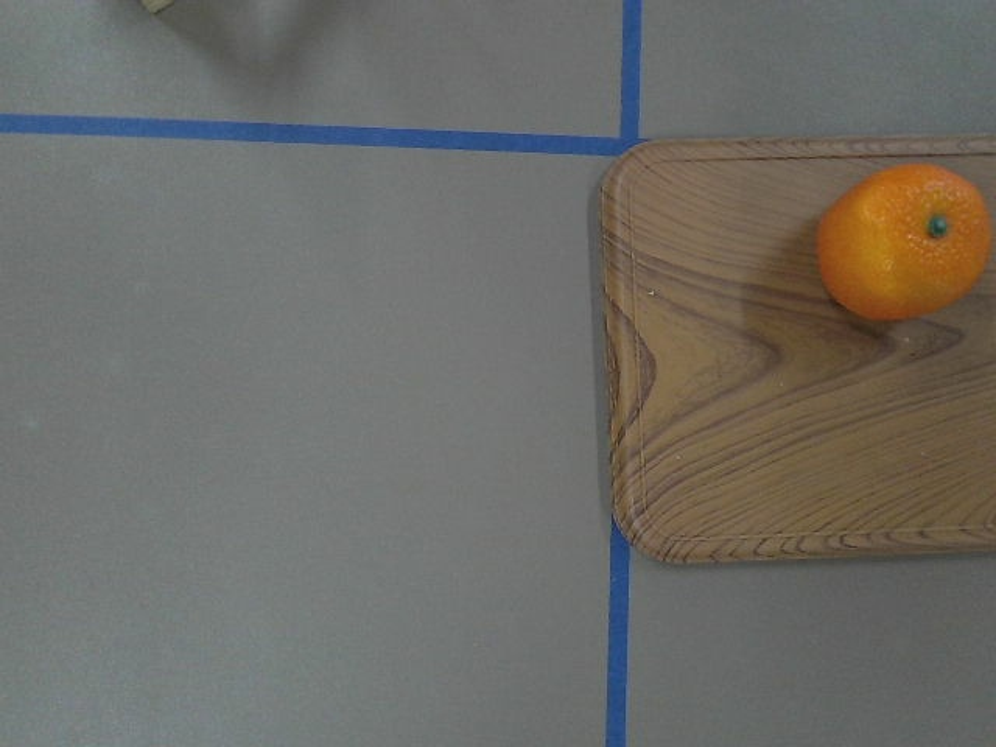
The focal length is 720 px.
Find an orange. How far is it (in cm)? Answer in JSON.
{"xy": [903, 240], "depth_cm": 31.8}
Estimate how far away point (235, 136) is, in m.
0.38
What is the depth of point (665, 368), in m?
0.36
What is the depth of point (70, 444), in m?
0.37
